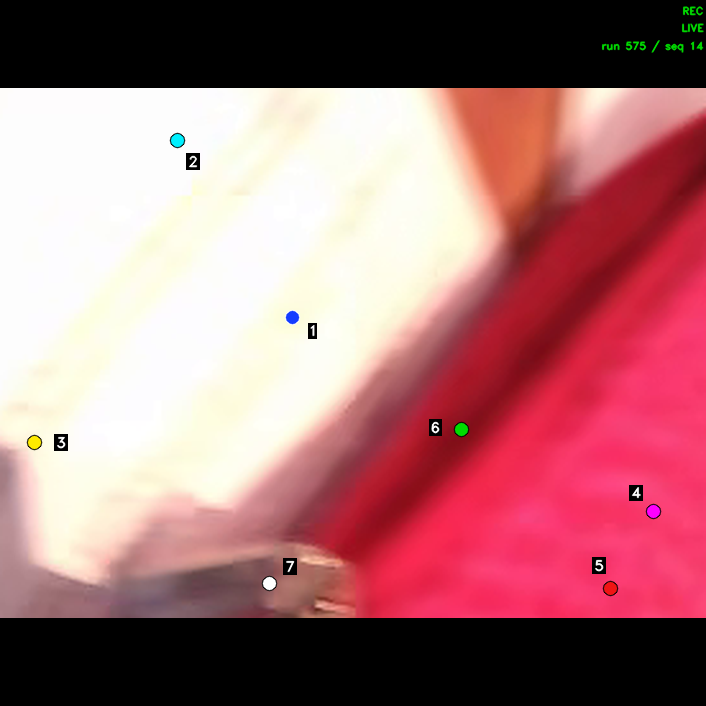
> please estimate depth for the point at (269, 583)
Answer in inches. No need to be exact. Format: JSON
{"result_in": 6}
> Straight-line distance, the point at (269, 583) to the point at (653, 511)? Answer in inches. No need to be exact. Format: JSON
{"result_in": 3}
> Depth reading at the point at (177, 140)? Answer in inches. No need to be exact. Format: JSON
{"result_in": 6}
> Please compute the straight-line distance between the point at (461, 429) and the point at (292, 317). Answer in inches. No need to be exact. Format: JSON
{"result_in": 1}
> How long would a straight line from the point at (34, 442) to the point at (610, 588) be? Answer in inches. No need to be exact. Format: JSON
{"result_in": 4}
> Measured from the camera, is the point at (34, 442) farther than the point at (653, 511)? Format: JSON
{"result": false}
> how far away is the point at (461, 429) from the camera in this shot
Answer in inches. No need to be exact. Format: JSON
{"result_in": 7}
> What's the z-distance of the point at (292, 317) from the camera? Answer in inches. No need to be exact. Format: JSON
{"result_in": 7}
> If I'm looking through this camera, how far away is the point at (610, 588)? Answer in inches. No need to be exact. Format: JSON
{"result_in": 7}
